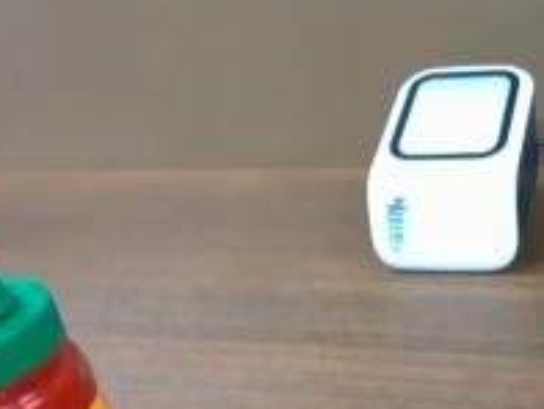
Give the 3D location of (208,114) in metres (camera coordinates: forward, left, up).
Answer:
(0.745, 0.046, 0.072)

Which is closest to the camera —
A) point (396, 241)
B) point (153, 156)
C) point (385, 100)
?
point (396, 241)

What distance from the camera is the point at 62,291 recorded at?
61.2 centimetres

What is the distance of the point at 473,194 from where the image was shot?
490mm

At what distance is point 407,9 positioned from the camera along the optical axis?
0.624 m

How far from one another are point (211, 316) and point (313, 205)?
14.4 centimetres

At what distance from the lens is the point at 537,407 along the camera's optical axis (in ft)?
1.275

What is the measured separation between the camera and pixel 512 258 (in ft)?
1.628

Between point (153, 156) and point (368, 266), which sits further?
point (153, 156)

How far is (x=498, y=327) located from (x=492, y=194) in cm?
7.7

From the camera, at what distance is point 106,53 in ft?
2.496

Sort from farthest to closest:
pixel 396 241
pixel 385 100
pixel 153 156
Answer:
1. pixel 153 156
2. pixel 385 100
3. pixel 396 241

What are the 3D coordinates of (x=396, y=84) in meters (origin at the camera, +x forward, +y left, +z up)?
(0.655, -0.092, 0.088)

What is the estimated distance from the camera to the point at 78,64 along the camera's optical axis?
2.553ft

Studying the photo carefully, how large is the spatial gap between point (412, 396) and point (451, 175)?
5.43 inches

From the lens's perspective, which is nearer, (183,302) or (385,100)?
(183,302)

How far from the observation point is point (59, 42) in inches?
30.54

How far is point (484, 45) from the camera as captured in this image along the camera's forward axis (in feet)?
1.999

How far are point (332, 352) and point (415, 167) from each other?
118mm

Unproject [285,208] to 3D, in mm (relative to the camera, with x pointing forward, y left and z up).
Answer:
(655, -13, -3)

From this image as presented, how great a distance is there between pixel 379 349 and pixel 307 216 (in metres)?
0.184

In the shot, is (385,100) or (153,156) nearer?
(385,100)

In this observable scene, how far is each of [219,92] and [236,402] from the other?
1.097 feet
